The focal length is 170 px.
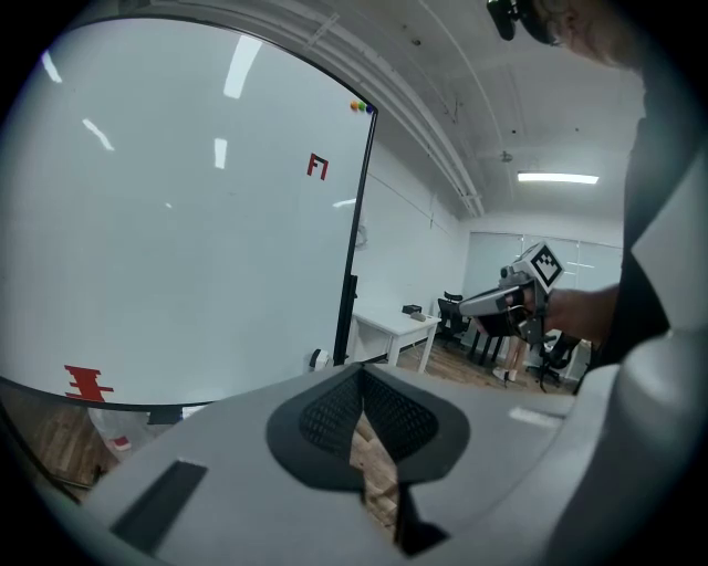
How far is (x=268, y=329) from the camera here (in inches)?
13.32

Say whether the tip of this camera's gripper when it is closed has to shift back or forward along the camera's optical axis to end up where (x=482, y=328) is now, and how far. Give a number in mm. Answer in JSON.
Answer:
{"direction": "forward", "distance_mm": 146}

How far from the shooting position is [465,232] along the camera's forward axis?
3.265 m

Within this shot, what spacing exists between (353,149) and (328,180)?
0.140 metres

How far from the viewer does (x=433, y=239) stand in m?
2.579

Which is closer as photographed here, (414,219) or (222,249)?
(222,249)

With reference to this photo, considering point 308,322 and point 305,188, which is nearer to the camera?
point 305,188

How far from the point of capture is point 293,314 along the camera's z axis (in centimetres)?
37.4

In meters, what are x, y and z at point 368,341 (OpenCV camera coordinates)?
(0.163, 0.708, 1.926)

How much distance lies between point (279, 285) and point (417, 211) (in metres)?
2.372

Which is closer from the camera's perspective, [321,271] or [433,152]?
[321,271]

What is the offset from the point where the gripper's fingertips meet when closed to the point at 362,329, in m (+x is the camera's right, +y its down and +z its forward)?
(0.070, 0.486, 1.715)

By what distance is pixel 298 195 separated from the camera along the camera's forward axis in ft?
1.086

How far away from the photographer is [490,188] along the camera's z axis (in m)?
2.761

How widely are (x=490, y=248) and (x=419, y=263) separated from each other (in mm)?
1932

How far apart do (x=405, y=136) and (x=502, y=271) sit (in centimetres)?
263.5

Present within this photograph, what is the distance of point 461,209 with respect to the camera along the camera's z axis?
130.32 inches

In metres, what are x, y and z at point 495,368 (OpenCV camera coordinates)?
(2.209, 1.376, 2.007)

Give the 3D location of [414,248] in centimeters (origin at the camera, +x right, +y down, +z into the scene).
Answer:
(82.9, -47.7, 224.9)

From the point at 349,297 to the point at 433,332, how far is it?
1.671m

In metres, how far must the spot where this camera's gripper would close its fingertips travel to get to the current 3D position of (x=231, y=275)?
0.299

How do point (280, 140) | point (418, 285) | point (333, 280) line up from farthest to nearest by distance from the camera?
point (418, 285) → point (333, 280) → point (280, 140)

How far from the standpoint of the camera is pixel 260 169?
26.8 centimetres

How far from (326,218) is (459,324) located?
3.125 m

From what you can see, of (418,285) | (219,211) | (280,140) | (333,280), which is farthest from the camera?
(418,285)

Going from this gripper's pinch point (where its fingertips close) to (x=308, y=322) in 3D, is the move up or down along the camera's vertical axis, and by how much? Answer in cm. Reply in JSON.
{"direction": "down", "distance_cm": 4.8}

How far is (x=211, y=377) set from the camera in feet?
0.854
